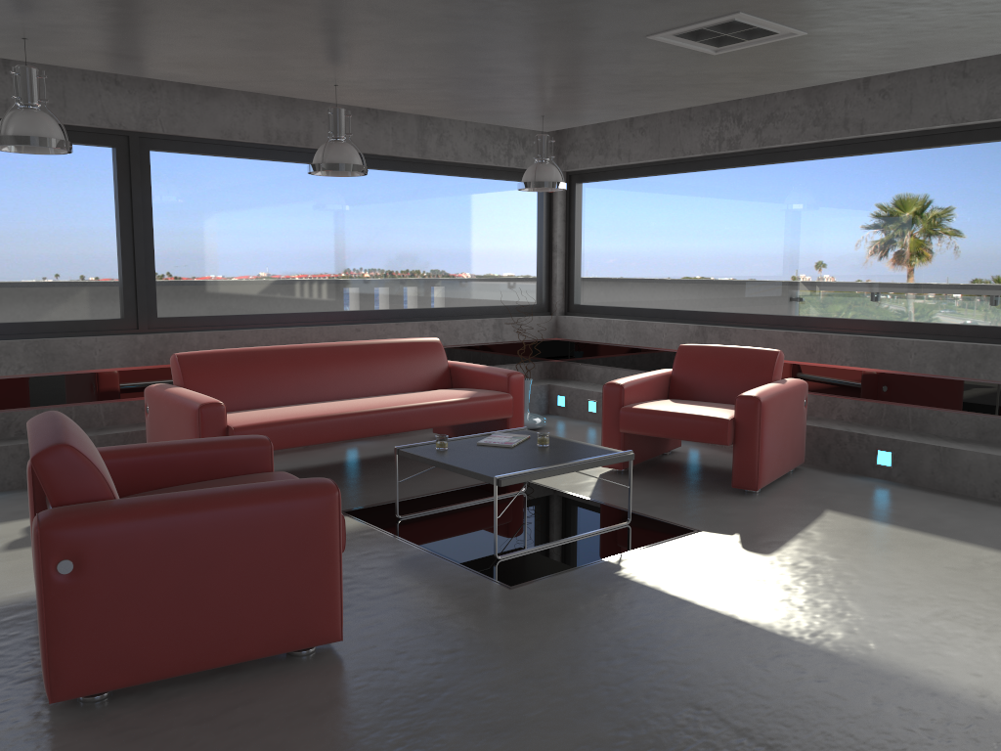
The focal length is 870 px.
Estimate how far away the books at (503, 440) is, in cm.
531.5
